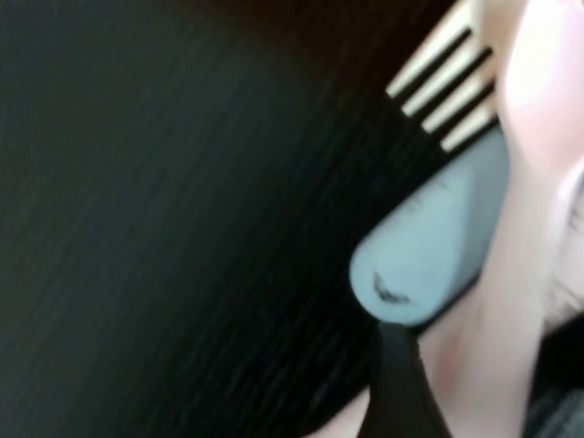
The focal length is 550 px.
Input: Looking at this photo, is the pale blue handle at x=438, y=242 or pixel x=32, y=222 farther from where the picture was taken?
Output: pixel x=32, y=222
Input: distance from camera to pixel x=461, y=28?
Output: 13.2 cm
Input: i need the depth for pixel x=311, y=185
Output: 14.1 cm
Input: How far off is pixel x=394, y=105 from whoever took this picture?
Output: 13.7 cm
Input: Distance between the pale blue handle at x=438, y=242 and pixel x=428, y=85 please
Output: 3.8 cm
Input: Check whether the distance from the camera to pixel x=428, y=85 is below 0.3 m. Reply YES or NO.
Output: YES
